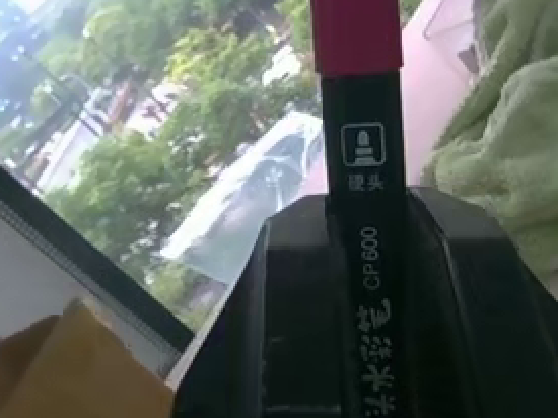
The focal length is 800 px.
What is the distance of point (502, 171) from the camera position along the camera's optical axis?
0.39m

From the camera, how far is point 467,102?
1.488ft

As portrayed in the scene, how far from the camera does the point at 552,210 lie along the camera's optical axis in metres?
0.36

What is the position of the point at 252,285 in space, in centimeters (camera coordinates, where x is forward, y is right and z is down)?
(7.5, -0.2, 0.7)

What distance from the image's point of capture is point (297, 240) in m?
0.08

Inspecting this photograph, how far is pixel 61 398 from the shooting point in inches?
12.89

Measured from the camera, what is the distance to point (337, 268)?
7.6cm

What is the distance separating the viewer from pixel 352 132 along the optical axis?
3.37 inches

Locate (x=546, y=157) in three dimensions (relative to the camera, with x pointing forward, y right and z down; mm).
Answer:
(366, 123, -24)

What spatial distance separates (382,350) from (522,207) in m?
0.30

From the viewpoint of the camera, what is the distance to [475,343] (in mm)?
66

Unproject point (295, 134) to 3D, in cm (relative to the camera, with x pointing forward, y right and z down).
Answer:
(83.5, 1.7, -7.8)

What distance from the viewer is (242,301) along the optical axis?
74 mm

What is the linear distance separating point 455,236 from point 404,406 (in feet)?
0.06
